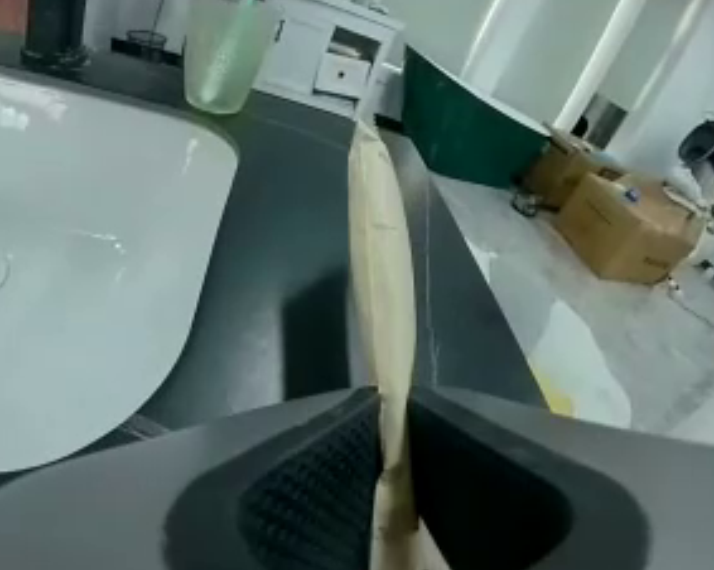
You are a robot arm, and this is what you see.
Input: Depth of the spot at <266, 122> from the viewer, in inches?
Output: That's 13.0 in.
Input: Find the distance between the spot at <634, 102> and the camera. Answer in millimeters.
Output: That's 2891 mm.
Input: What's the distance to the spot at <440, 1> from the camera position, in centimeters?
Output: It's roughly 223.0 cm from the lens.
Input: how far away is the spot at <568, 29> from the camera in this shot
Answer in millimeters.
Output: That's 2377 mm.
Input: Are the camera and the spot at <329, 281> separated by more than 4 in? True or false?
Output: True.
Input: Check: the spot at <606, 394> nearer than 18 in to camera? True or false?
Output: False.
